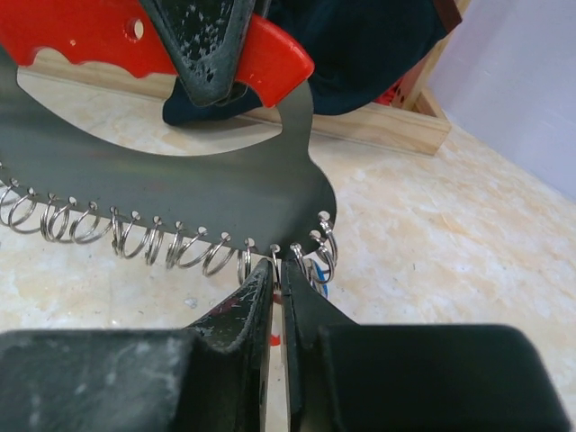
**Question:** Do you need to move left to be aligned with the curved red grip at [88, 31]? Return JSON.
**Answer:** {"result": true}

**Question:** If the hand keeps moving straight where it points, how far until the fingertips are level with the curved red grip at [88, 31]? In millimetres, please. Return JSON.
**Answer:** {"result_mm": 43}

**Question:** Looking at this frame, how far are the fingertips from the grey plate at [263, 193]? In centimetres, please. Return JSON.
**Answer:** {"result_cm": 3.3}

